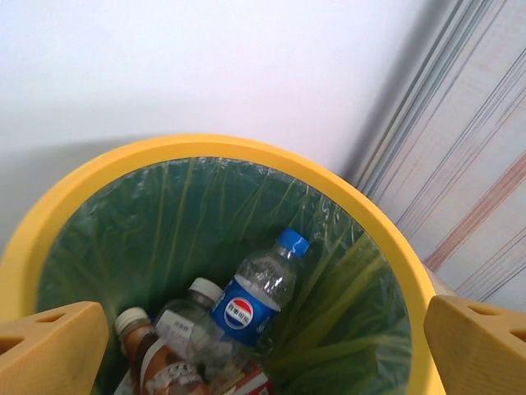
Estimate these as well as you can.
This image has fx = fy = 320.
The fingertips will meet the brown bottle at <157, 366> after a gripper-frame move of 9cm to the left, 18cm down and 11cm forward.
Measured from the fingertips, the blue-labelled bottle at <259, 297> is 21cm away.
